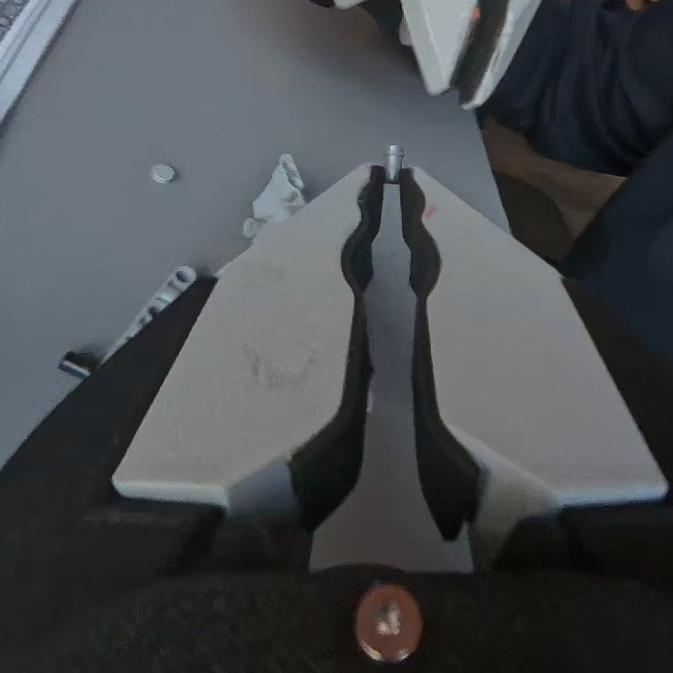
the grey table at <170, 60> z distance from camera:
9.7 in
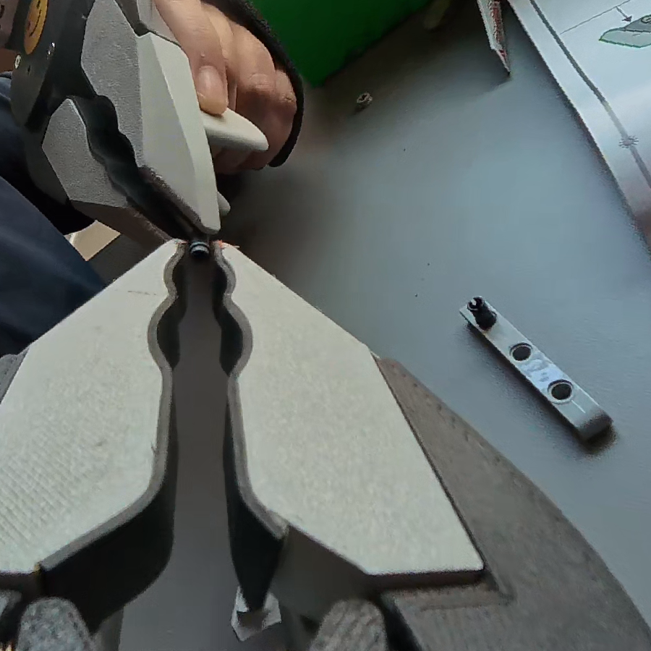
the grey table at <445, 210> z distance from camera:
9.4 in
